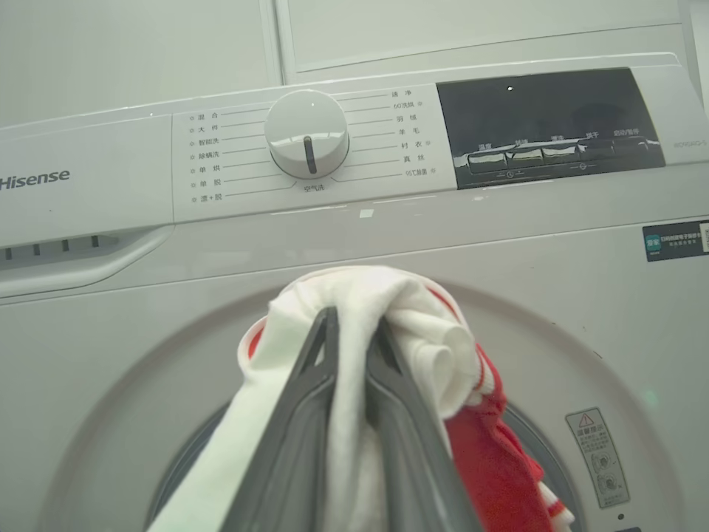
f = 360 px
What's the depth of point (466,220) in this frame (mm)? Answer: I'd say 227 mm.
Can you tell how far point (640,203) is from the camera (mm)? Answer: I'd estimate 228 mm.
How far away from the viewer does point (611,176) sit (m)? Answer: Close to 0.229 m.
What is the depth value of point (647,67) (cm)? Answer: Maybe 24.7 cm.
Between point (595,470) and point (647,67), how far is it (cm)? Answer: I get 28.8 cm.
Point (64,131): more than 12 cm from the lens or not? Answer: yes
